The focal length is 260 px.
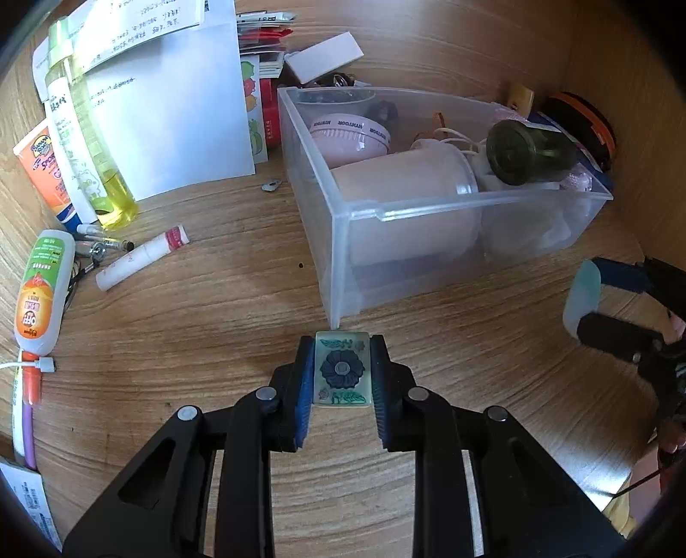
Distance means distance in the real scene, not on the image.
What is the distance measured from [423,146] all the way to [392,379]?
0.370 feet

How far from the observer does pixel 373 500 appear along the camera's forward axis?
87mm

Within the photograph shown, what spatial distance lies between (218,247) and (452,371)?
16.5 centimetres

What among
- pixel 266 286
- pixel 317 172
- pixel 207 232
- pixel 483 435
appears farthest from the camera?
pixel 207 232

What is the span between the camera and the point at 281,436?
0.064m

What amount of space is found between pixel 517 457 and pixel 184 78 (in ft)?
0.894

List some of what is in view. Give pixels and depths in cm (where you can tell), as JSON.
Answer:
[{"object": "clear plastic bin", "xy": [377, 215]}, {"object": "cable", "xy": [47, 365]}, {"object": "small green flower-patterned tile", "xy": [342, 369], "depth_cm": 11.5}, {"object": "white lip-balm tube", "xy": [142, 258], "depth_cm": 14.5}, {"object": "pink jar", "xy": [350, 143], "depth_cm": 15.6}, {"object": "yellow bottle", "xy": [86, 142]}]

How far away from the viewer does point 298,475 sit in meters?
0.093

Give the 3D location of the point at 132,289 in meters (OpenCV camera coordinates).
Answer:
(-0.149, 0.008, 0.142)

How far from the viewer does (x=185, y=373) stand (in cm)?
11.6

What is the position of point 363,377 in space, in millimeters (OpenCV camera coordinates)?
(9, 45, 114)

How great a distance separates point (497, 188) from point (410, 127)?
0.388ft

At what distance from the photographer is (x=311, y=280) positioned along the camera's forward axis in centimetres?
15.4

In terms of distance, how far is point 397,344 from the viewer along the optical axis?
13.4 centimetres

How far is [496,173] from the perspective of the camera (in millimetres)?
134

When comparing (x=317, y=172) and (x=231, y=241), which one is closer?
(x=317, y=172)

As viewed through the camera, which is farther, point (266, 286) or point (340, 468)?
point (266, 286)

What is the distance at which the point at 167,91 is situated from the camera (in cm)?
13.1
